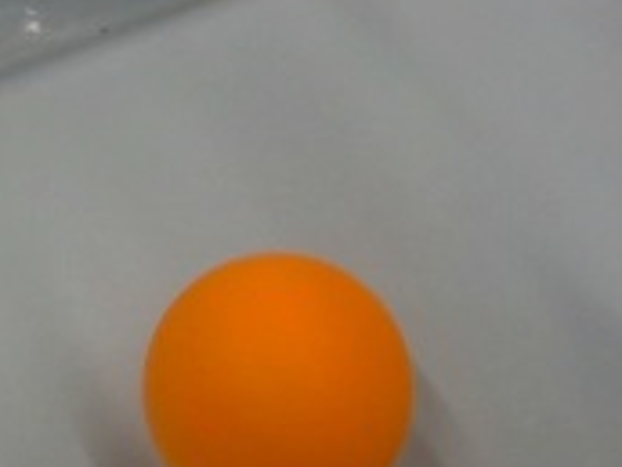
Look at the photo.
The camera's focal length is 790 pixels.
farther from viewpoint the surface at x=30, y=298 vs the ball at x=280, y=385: the surface at x=30, y=298
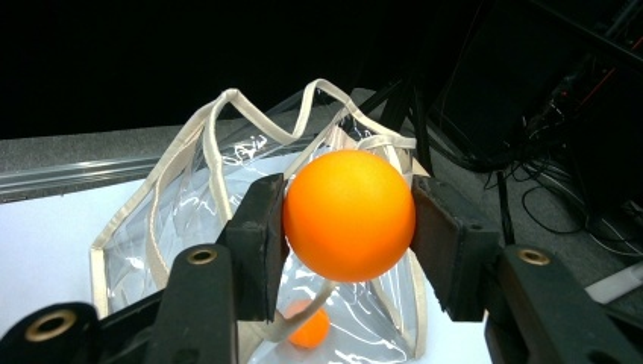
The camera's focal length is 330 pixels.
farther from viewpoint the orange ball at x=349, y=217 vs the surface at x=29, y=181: the surface at x=29, y=181
